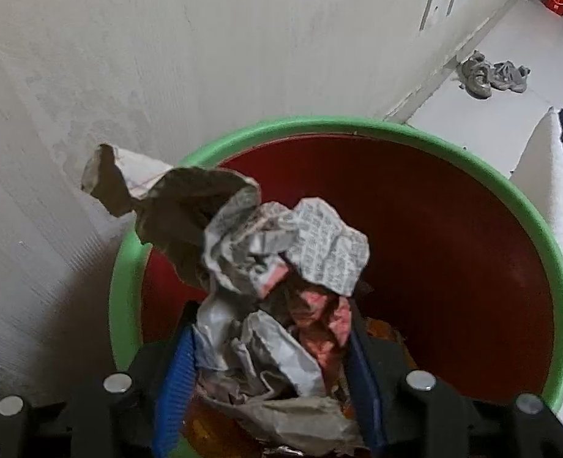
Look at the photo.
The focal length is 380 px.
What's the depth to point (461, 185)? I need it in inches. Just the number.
9.0

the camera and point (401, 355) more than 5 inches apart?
Nope.

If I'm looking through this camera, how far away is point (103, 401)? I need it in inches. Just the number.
2.7

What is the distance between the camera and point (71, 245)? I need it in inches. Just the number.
11.4

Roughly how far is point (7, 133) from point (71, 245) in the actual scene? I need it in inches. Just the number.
5.1

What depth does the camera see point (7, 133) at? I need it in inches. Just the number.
7.2

